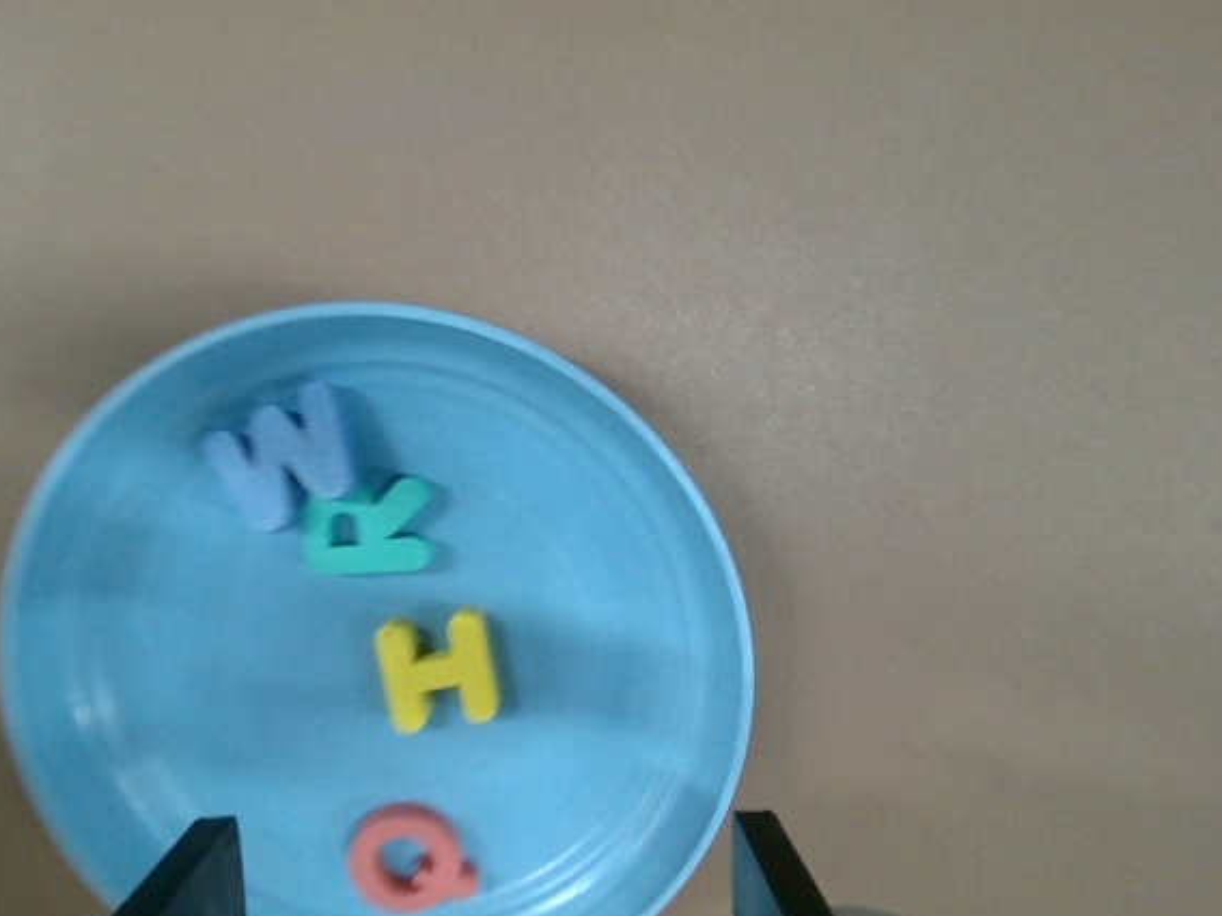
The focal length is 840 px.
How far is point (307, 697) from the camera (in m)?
0.241
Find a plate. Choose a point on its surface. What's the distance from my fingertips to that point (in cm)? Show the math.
Where the fingertips would meet: at (488, 824), depth ~ 16.4 cm
Plate: at (151, 667), depth ~ 23.7 cm
Ahead = object depth - fingertip depth = 23.7 - 16.4 = 7.3 cm
Right of the fingertips ~ -10.1 cm
Down from the fingertips ~ -1.8 cm
Distance = sqrt(ahead**2 + right**2 + down**2) = sqrt(7.3**2 + (-10.1)**2 + (-1.8)**2) = 12.6 cm
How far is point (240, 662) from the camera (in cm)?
23.9
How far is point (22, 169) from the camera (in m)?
0.219
